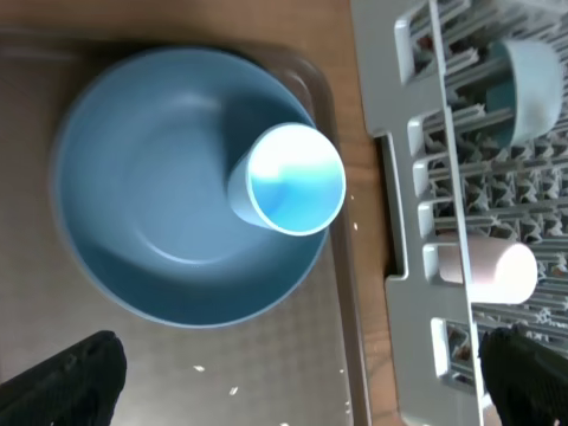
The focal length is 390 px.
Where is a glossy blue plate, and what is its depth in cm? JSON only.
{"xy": [172, 114], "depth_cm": 31.2}
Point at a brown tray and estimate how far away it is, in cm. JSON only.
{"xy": [282, 376], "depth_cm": 34.9}
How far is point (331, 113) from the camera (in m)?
0.376
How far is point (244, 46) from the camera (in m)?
0.352
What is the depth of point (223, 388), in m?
0.322
